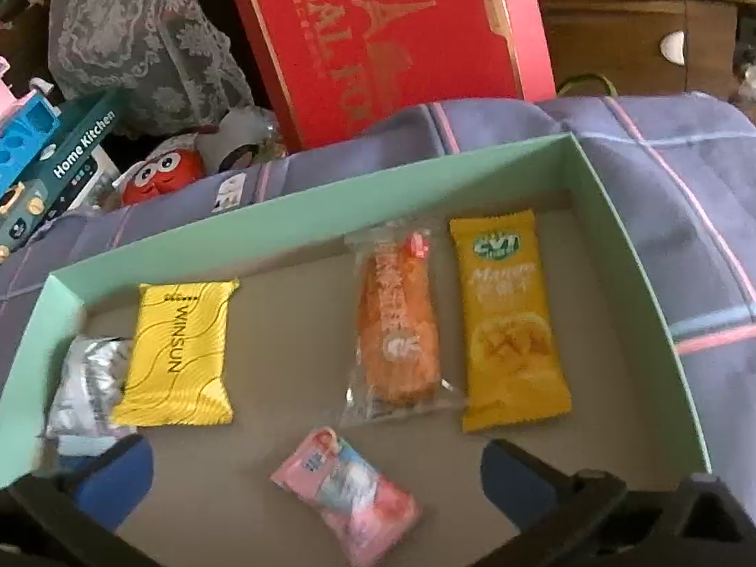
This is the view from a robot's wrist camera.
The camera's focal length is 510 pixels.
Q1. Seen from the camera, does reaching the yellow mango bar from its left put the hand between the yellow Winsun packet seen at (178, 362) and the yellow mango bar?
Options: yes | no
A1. yes

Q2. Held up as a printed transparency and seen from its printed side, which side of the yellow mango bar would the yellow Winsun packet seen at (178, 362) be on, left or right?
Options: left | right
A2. left

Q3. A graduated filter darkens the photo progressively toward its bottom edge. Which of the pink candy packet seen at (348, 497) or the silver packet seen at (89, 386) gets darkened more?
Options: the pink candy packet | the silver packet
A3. the pink candy packet

